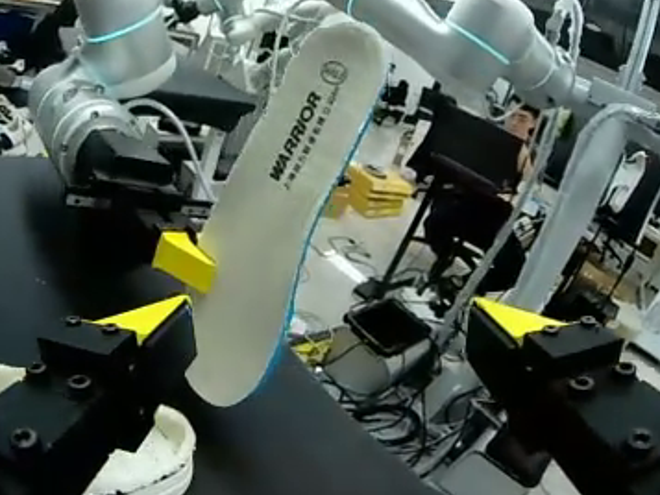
Estimate the distance from the camera to the surface at (446, 28). Roughly is fine. Tell me briefly.
Answer: It's 487 mm away.
Estimate the distance from the camera to the surface at (110, 108). Roughly is fine. Tell me briefly.
Answer: It's 315 mm away.
Estimate the distance from the camera to the surface at (659, 159). Roughly is fine. Tell me briefly.
Answer: It's 686 mm away.
Estimate the distance from the camera to the surface at (257, 248). Roughly is fine. Tell me briefly.
Answer: It's 216 mm away.
Estimate the distance from the camera to the surface at (470, 128). Roughly is fine. Tell me briefly.
Answer: It's 1471 mm away.
